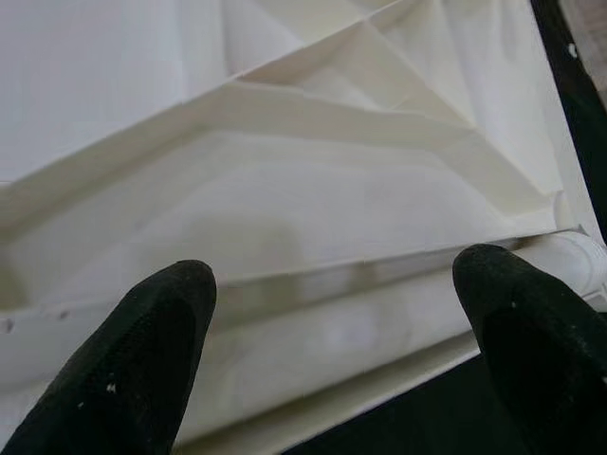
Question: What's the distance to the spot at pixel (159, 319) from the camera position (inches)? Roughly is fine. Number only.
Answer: 3

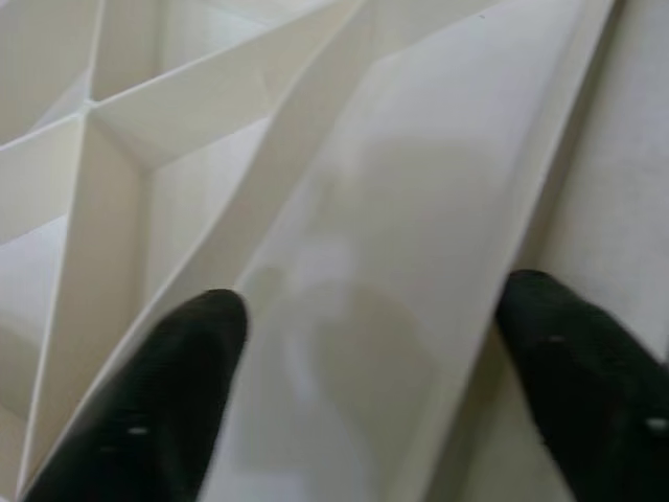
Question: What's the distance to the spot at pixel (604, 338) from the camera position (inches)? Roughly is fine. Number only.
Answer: 3

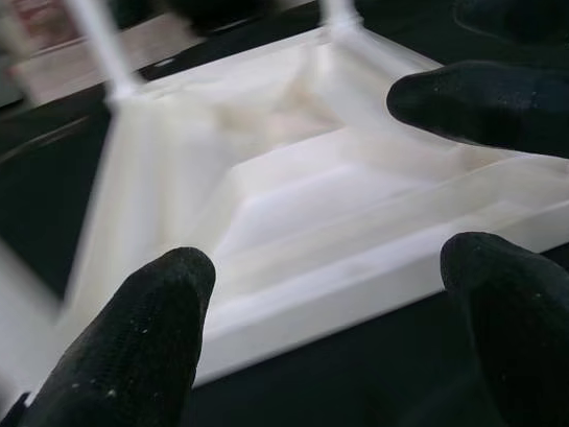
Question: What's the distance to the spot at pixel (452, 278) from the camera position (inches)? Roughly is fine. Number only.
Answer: 4

